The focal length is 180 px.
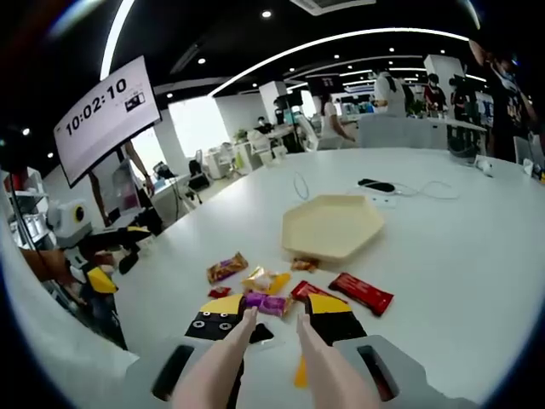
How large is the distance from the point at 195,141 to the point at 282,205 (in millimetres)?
5008

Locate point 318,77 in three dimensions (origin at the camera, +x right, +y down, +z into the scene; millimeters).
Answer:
(667, -2091, 2171)

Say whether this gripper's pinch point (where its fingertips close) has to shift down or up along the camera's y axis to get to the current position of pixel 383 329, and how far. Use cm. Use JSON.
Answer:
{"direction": "down", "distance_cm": 9.1}

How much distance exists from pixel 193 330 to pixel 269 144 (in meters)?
3.687

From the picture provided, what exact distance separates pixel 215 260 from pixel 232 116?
577.8cm

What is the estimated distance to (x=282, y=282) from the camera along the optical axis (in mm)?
273

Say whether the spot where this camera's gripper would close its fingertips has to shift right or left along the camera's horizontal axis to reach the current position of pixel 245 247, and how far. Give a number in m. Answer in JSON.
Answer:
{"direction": "left", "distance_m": 0.080}

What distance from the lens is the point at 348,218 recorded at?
372 mm

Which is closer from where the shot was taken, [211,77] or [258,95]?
[211,77]

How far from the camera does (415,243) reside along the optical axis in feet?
0.821

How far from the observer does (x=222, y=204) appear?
694mm

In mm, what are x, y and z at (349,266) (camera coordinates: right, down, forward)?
(121, 91, 271)

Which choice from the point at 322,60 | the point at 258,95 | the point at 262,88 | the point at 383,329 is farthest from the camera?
the point at 258,95

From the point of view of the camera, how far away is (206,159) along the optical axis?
4499mm

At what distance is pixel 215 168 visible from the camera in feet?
14.673

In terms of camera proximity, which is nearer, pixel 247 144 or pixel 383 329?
pixel 383 329

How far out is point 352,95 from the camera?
14.740ft

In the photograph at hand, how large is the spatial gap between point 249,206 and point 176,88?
463.5cm

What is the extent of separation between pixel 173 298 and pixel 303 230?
1.045 feet

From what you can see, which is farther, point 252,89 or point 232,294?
point 252,89

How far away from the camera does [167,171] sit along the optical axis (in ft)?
12.300

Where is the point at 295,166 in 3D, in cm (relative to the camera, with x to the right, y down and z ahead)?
(9.8, -22.1, 86.6)

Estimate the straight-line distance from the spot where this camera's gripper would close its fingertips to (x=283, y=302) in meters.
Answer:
0.128

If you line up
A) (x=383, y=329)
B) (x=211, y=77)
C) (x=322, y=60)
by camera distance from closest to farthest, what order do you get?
(x=383, y=329)
(x=211, y=77)
(x=322, y=60)

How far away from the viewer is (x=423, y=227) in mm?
272

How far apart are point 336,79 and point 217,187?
330.0 cm

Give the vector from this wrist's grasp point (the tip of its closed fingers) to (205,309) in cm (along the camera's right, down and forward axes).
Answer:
(-4.7, -0.6, -5.1)
